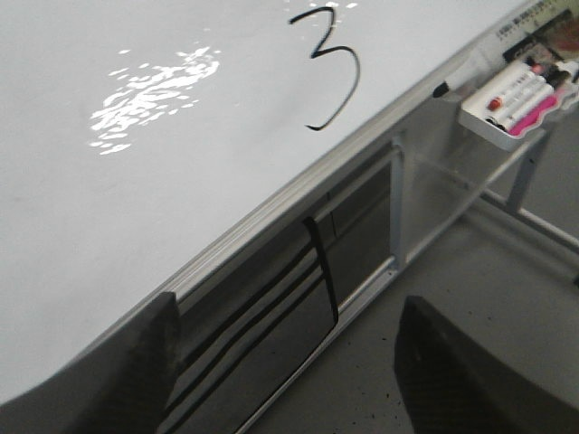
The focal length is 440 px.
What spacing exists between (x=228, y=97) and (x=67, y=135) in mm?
110

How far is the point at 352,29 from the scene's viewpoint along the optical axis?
1.205ft

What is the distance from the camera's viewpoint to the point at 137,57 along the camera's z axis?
0.298 metres

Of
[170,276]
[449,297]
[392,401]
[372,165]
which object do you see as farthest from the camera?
[449,297]

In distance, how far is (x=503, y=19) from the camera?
438mm

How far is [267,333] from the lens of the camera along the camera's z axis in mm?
514

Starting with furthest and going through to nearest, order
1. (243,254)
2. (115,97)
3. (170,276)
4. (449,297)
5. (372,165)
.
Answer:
(449,297)
(372,165)
(243,254)
(170,276)
(115,97)

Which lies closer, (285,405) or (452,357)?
(452,357)

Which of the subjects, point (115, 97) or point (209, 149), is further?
point (209, 149)

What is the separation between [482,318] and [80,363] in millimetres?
1172

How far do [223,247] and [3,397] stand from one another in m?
0.167

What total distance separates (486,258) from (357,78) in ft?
3.216

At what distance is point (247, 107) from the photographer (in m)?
0.335

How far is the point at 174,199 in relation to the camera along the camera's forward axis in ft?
1.041

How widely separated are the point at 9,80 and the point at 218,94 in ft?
0.420

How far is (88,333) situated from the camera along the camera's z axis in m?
0.301

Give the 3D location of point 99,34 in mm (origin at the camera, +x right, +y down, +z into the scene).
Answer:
(-121, -105, 287)

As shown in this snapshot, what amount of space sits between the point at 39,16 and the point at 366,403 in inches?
39.56

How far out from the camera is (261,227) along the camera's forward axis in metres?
0.349

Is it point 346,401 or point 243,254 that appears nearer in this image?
point 243,254

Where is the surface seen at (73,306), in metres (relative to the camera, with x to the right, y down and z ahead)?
(-0.142, 0.070, 0.295)

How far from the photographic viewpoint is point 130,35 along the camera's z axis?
11.60 inches

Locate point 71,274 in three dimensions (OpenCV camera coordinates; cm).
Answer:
(-14.2, 4.9, 29.3)
